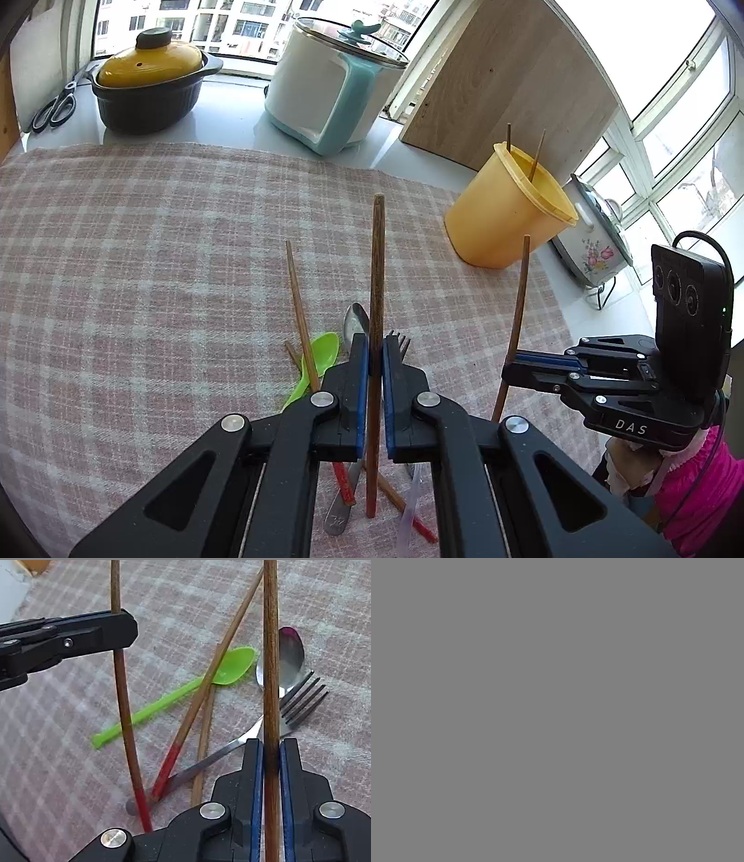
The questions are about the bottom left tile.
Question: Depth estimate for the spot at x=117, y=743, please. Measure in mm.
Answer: 290 millimeters

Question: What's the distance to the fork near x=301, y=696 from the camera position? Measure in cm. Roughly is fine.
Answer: 21 centimeters

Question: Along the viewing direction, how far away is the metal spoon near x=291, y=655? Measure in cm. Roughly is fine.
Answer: 22 centimeters

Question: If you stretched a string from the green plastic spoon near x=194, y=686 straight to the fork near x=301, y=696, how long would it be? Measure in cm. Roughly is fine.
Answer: 9 centimeters

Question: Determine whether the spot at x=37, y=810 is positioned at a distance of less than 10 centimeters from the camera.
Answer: nope

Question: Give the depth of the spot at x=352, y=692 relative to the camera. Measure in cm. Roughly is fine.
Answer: 19 centimeters

